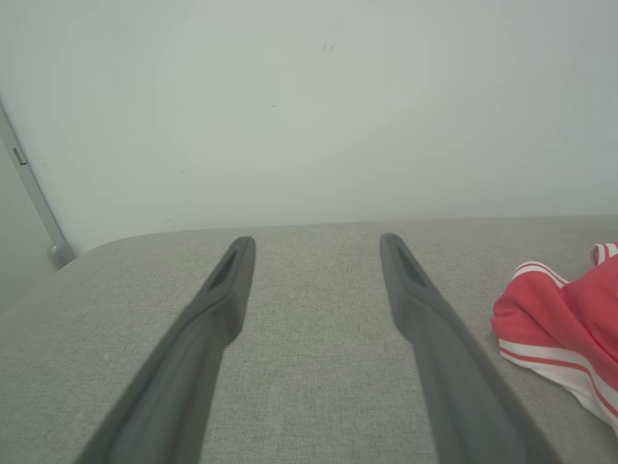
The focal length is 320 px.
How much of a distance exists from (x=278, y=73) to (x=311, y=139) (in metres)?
0.131

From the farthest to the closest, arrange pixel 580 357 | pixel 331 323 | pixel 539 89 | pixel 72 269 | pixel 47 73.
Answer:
pixel 47 73 → pixel 539 89 → pixel 72 269 → pixel 331 323 → pixel 580 357

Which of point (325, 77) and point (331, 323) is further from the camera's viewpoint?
point (325, 77)

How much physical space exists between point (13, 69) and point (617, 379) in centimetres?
96.9

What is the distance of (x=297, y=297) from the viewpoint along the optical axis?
0.328 m

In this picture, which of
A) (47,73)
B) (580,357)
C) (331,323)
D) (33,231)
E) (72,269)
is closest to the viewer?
(580,357)

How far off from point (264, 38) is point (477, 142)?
437 millimetres

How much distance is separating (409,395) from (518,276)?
0.130m

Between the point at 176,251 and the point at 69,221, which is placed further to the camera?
the point at 69,221

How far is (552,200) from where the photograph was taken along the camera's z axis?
61.3cm

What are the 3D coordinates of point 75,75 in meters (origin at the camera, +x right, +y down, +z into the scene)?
(-0.447, -0.299, 0.604)

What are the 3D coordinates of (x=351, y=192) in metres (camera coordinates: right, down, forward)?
(0.088, -0.084, 0.652)

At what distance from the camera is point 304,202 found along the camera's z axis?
2.215ft

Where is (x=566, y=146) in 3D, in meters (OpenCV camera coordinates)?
(0.501, -0.167, 0.562)

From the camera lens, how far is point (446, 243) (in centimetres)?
39.4

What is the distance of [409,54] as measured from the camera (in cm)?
52.4

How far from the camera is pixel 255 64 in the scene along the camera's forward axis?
1.843 ft

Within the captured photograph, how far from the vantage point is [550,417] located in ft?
0.642

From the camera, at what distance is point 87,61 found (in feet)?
1.935

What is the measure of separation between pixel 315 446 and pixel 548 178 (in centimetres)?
66.6

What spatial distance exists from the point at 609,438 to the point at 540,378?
0.050 meters

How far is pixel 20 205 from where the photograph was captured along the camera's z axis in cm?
69.1

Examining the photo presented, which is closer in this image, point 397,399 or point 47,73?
point 397,399
